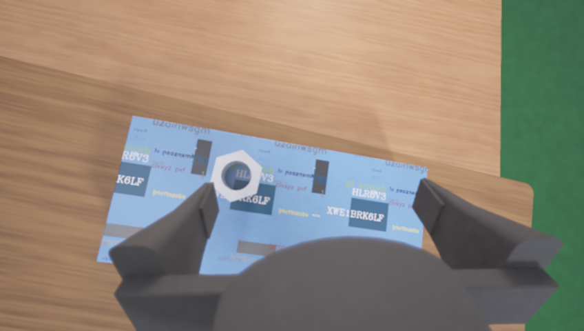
How far do the fingertips need to slide left or right to match up with the nut seen at <224, 167>, in mm?
57 millimetres left
Gripper-to-box seen at <280, 204> alignment offset, please. I need it in mm.
19 millimetres left and 54 millimetres down
How far am I from the spot at <277, 190>, measured at the fingertips, in mm?
82 millimetres
How far are you from the spot at <58, 165>? Measure from the fingertips. I need it in mm.
236 millimetres
